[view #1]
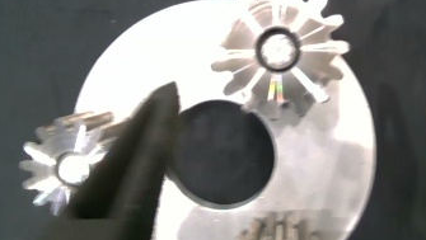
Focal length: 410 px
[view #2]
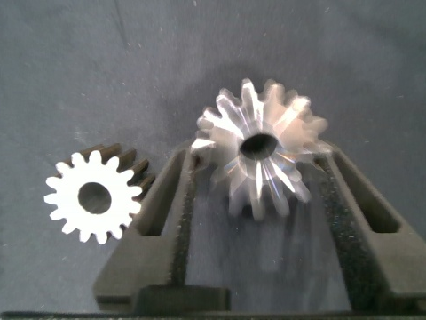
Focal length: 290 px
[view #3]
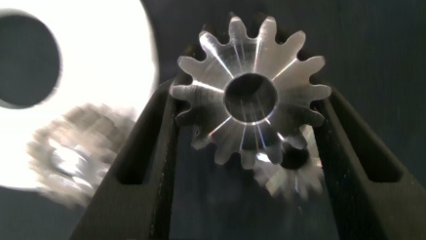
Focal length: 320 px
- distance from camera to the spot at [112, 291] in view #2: 6.5 centimetres
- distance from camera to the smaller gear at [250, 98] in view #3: 10.4 centimetres
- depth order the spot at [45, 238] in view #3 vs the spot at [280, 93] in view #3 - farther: the spot at [45, 238] in view #3
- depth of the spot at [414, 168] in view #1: 17.6 centimetres
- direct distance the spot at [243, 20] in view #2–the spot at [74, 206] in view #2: 11.4 centimetres
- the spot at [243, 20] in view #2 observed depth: 13.4 centimetres
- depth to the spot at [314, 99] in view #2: 13.9 centimetres
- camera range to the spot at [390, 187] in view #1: 17.9 centimetres
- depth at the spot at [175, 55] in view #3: 16.0 centimetres
